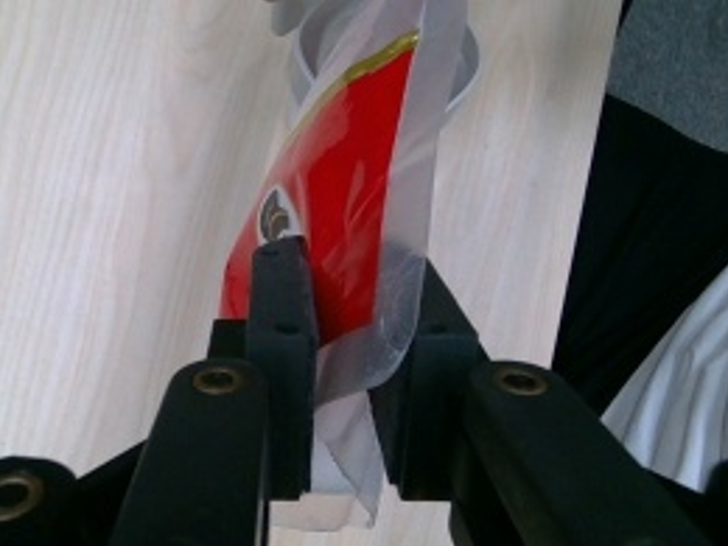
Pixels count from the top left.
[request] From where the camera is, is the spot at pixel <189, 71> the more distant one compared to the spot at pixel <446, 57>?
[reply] yes
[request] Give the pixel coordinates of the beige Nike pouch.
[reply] can't see any beige Nike pouch
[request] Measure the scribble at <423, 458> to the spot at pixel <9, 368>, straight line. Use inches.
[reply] scribble not found
